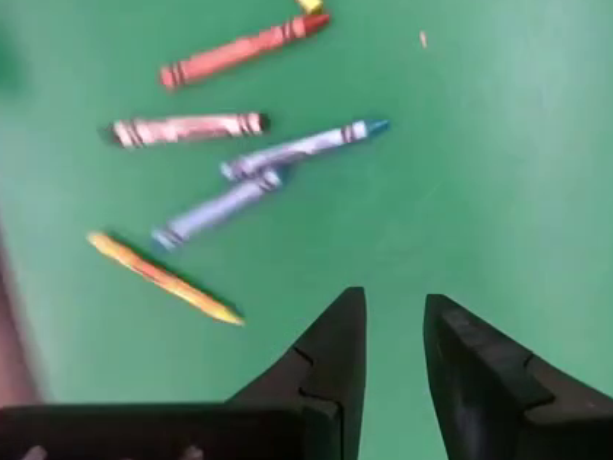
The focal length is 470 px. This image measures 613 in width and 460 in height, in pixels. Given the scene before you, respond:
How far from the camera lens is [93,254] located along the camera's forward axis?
11.97 inches

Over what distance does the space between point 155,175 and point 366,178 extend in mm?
124

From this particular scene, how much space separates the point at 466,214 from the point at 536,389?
7.92 inches

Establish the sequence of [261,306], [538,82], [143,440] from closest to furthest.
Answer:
[143,440] → [538,82] → [261,306]

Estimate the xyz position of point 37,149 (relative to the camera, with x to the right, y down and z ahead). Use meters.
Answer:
(-0.158, -0.048, 0.297)

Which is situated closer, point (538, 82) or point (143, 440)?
point (143, 440)

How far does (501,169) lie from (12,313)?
0.316 m

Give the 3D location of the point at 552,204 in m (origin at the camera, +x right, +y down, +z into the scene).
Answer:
(0.131, -0.014, 0.239)

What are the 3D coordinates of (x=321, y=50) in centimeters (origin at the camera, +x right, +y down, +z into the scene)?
(0.8, -9.6, 25.2)

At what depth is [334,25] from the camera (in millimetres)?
249

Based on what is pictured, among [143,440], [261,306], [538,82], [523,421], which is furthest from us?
[261,306]

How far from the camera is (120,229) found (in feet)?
0.974

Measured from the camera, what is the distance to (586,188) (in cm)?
23.4

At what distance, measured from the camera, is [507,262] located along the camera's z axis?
24.9 cm

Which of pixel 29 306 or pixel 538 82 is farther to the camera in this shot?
pixel 29 306

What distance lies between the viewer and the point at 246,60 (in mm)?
258

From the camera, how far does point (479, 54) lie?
0.777ft

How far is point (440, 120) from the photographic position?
9.71 inches

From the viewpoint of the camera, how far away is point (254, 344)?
29.1 cm

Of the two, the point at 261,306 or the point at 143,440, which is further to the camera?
the point at 261,306

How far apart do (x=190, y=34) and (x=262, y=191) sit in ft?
0.301

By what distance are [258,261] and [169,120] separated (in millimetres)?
92

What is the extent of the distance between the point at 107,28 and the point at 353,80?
138mm
